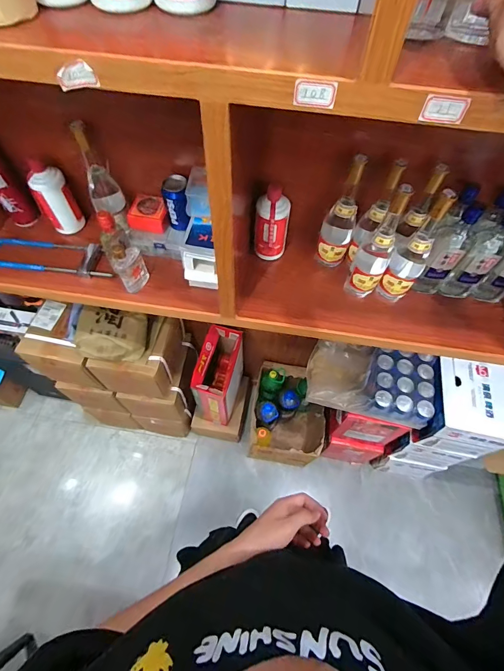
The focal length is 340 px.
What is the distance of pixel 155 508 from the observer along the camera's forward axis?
1.510 meters

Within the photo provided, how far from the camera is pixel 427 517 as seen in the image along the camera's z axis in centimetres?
161.3

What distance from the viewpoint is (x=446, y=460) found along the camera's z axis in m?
1.327

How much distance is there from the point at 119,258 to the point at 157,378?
0.494 meters

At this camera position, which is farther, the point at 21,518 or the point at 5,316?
the point at 21,518

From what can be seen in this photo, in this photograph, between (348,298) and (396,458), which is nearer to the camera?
(348,298)

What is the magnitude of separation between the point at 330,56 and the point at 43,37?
365 millimetres

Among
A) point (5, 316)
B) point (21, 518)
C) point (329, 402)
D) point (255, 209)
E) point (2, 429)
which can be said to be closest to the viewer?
point (255, 209)

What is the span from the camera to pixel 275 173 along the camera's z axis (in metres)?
0.709

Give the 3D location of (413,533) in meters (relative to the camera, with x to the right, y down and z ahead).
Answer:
(0.732, 0.899, 1.543)

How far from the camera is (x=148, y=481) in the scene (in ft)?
5.112

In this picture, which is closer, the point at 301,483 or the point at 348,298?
the point at 348,298

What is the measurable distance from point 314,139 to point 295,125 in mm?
46

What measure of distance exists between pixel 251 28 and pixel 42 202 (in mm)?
613

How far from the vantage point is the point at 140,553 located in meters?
1.431

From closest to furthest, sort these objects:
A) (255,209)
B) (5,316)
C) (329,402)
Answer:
(255,209) → (329,402) → (5,316)

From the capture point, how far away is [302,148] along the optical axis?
67.3 cm

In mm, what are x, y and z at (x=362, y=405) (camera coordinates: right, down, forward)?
(362, 231, 1117)

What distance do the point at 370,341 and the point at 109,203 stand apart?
753 millimetres

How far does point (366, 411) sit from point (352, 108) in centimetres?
93.8

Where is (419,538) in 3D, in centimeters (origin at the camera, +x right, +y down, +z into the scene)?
(75.9, 92.4, 154.3)

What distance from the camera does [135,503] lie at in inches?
59.91

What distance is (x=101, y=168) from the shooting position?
757 millimetres
